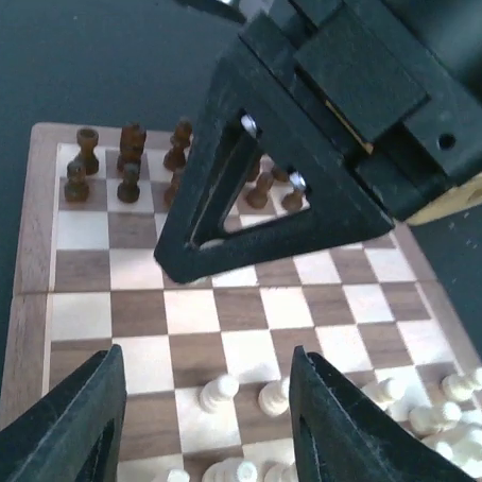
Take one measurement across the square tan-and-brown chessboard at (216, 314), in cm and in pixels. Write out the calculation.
Actual span ≈ 29.0 cm
Edges: (14, 291), (471, 345)
Span in the image = sqrt((471 - 14)^2 + (345 - 291)^2) = 460 px
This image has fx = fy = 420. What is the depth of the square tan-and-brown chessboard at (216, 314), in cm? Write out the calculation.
Depth = focal length * actual span / span in the image = 420 * 29.0 / 460 = 26.5 cm
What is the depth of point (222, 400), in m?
0.206
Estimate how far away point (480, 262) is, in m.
0.369
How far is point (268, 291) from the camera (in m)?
0.264
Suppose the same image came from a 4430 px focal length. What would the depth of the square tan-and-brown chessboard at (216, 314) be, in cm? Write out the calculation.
Depth = focal length * actual span / span in the image = 4430 * 29.0 / 460 = 279.3 cm
